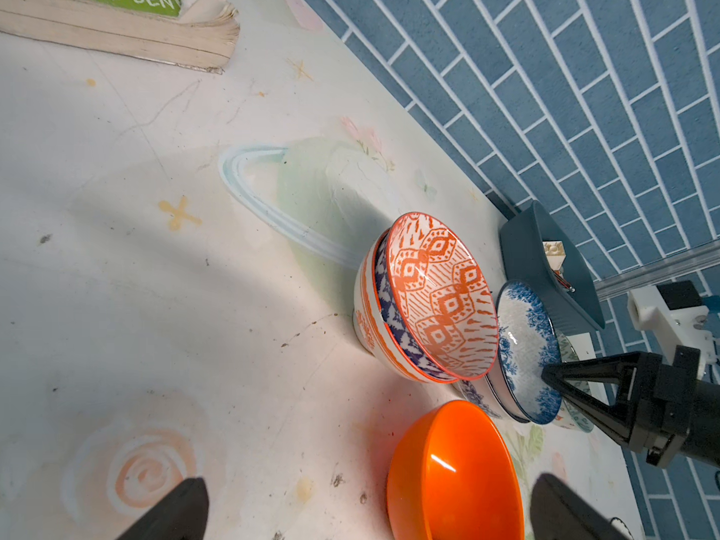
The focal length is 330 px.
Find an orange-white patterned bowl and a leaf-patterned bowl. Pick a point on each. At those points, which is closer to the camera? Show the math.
Orange-white patterned bowl: at (439, 287), depth ≈ 28.8 cm
Leaf-patterned bowl: at (529, 349), depth ≈ 32.9 cm
Compare the depths: 28.8 < 32.9
Closer: orange-white patterned bowl
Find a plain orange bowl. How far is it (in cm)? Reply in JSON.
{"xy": [456, 512], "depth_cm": 25.4}
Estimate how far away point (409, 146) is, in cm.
45.9
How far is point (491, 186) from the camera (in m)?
0.638
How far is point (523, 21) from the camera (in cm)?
42.4
